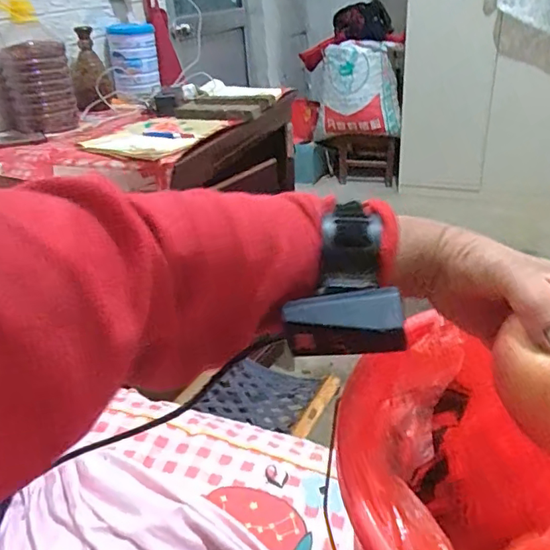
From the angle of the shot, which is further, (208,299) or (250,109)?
(250,109)

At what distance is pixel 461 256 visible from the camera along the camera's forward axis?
315 millimetres

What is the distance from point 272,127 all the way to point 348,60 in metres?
1.248

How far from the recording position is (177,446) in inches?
24.83

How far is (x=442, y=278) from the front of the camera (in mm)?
321

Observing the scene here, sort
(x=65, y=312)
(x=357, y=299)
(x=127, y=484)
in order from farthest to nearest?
(x=127, y=484) → (x=357, y=299) → (x=65, y=312)

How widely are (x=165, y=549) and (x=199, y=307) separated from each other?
0.336m

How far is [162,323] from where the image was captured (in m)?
0.289

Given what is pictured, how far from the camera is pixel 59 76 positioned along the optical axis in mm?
1063

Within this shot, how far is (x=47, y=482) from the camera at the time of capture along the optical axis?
58.0 centimetres

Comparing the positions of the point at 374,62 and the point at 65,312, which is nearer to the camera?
the point at 65,312

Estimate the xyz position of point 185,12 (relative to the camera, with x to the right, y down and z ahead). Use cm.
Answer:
(-29.6, -87.1, 165.8)

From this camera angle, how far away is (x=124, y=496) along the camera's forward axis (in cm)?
55.2

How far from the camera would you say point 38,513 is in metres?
0.564

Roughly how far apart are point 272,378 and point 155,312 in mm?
767

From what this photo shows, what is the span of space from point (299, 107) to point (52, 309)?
2.611m

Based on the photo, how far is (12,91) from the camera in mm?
1086

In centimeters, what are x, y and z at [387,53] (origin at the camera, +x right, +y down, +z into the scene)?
(52.2, -102.6, 231.5)

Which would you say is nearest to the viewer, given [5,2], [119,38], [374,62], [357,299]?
[357,299]

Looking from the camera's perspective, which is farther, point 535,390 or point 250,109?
point 250,109

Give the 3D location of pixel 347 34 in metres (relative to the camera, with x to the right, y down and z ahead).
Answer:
(0.348, -1.156, 2.397)

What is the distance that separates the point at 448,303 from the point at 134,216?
0.202m

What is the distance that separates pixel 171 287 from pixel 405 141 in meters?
2.510
